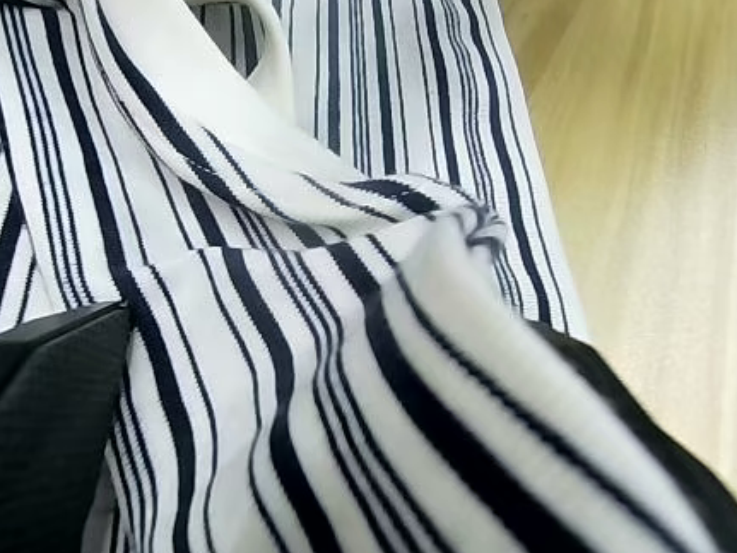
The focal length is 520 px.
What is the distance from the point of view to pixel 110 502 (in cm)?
7.7

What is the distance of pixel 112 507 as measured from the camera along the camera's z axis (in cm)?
7.7

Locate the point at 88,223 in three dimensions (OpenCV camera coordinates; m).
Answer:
(-0.057, -0.011, 0.100)

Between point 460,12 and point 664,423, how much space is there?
0.156m

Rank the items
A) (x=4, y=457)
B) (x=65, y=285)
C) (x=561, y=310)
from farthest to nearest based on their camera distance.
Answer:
(x=561, y=310) → (x=65, y=285) → (x=4, y=457)

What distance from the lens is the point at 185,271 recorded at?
0.095 m

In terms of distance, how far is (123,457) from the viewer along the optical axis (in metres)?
0.079

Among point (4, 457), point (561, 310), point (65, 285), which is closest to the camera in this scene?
point (4, 457)

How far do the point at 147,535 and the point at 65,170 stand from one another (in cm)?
7.6

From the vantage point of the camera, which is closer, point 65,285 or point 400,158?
point 65,285

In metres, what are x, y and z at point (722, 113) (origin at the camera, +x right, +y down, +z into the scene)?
(0.137, -0.063, 0.224)

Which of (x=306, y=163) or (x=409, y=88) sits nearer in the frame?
(x=306, y=163)

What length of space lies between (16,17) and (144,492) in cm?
11.7

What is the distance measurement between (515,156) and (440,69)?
4.1cm

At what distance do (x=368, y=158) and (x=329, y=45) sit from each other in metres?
0.048

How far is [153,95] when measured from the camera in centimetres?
11.4

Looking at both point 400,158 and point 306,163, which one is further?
point 400,158

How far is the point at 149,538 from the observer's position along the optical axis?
0.247ft

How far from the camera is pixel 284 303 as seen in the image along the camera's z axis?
92 mm

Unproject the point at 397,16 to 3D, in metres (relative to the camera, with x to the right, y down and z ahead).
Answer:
(0.010, -0.092, 0.190)

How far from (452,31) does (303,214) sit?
120 mm

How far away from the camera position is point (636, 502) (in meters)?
0.058

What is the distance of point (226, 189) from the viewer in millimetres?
111
